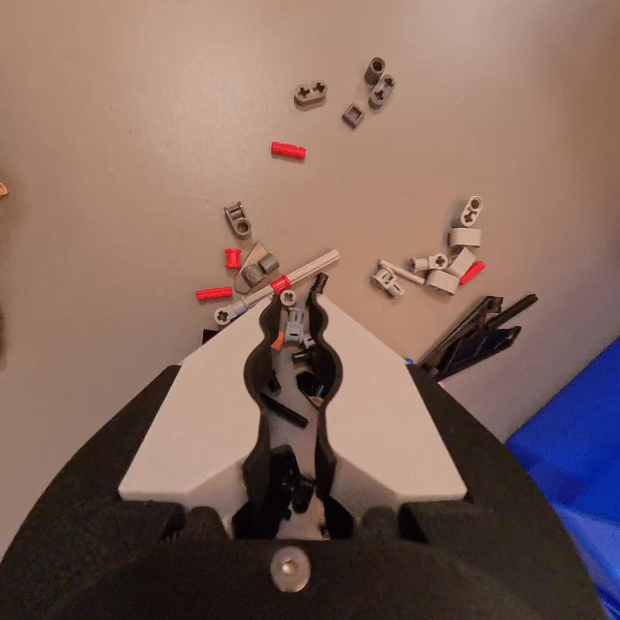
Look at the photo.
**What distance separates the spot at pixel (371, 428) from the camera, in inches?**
3.0 inches.

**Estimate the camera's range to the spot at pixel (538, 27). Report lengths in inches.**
7.4 inches.

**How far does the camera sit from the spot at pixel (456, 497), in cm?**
6.2 centimetres.

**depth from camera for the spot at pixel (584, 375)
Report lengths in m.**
0.180 metres.

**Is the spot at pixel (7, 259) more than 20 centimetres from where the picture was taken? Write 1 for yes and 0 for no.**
0

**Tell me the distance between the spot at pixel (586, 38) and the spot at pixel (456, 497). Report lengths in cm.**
24.5 centimetres.

